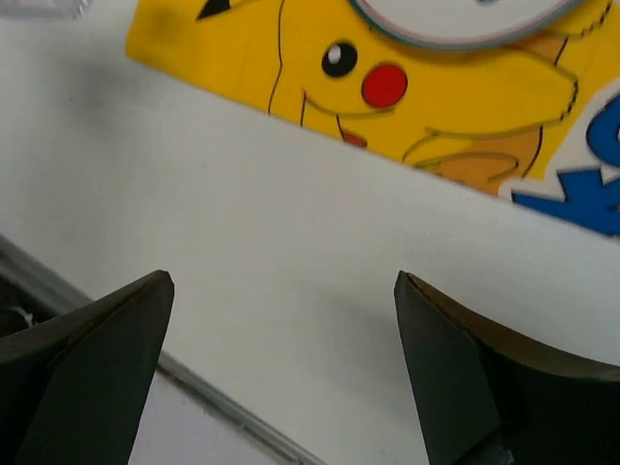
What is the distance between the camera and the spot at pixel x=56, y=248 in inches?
19.9
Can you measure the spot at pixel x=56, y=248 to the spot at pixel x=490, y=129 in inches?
19.4
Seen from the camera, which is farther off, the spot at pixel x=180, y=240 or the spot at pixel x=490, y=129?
spot at pixel x=180, y=240
